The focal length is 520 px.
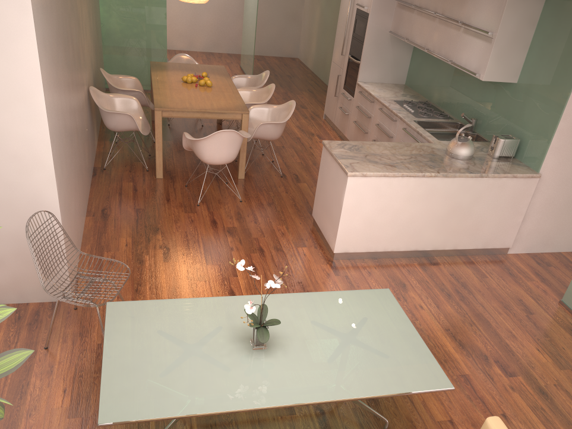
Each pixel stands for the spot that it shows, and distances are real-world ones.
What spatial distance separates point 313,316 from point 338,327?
0.17 metres

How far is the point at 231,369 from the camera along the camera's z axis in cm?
275

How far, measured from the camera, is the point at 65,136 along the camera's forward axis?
403cm

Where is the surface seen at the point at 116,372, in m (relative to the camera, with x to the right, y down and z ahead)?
(-0.88, 0.81, 2.63)

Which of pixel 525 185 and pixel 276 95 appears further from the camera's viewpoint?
pixel 276 95

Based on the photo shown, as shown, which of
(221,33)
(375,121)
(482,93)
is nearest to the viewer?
(482,93)

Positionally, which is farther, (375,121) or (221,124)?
(221,124)

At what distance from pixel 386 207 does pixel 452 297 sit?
3.24ft

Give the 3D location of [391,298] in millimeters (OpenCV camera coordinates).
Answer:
(708, 566, 3502)

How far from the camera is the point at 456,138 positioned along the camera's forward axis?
16.5ft

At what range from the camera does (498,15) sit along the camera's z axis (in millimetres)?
5031

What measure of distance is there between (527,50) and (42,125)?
436 cm

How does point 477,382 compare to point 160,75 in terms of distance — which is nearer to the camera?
point 477,382

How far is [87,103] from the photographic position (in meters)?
5.75

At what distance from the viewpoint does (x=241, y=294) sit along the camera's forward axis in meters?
4.29

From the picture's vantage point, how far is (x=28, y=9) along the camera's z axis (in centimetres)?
303

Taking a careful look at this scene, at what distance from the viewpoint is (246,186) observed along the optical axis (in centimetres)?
615

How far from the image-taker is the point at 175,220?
17.3 feet

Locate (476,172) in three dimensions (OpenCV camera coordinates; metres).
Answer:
(1.73, -0.38, 4.84)

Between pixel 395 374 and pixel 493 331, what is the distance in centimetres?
175

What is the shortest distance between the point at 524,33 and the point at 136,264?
4136 mm

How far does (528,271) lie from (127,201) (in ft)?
13.5

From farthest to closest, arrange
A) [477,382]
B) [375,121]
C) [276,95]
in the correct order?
[276,95] → [375,121] → [477,382]
